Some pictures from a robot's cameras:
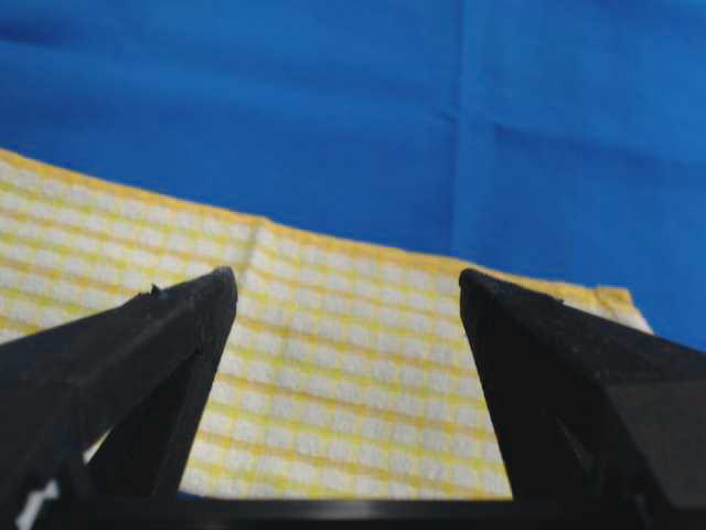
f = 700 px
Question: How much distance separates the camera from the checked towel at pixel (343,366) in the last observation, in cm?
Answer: 31.4

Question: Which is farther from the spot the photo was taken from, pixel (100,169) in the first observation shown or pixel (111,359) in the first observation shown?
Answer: pixel (100,169) in the first observation shown

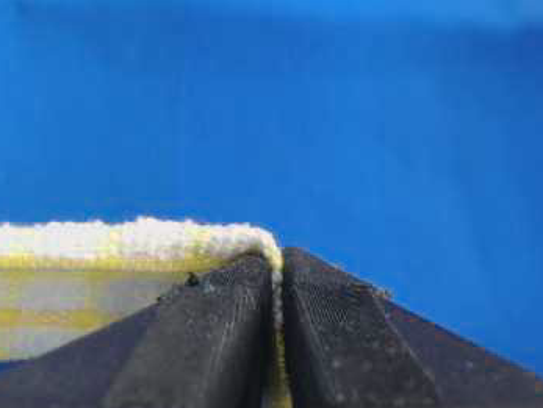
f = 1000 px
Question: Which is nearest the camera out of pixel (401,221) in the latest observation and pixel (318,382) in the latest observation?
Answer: pixel (318,382) in the latest observation

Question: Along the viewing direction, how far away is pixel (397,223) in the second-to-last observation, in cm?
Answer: 37.0

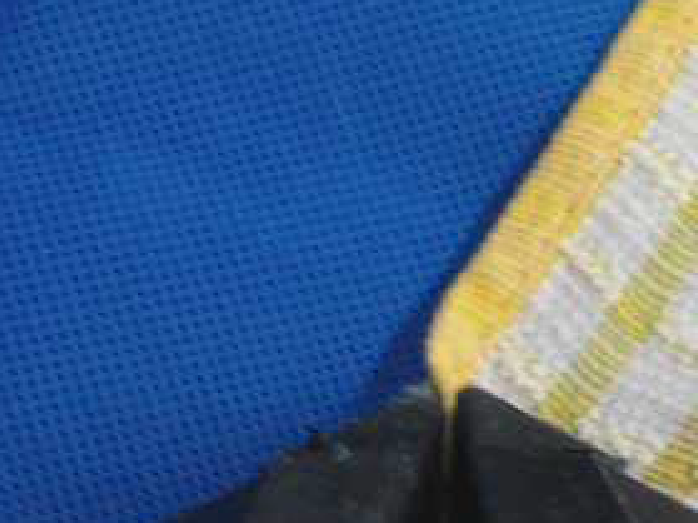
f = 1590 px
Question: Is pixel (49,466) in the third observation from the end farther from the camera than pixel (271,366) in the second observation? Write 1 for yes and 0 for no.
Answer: 0

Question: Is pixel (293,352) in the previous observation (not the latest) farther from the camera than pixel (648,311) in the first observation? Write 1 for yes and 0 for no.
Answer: 0

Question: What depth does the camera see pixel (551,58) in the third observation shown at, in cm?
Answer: 17.5

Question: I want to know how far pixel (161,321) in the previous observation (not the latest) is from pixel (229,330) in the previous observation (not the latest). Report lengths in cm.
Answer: 0.9

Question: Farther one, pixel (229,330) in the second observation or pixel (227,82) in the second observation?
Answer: pixel (227,82) in the second observation

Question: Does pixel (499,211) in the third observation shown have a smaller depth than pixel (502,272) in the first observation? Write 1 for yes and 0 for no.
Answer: 1

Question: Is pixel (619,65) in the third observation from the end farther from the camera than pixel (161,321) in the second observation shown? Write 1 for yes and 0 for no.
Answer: 1

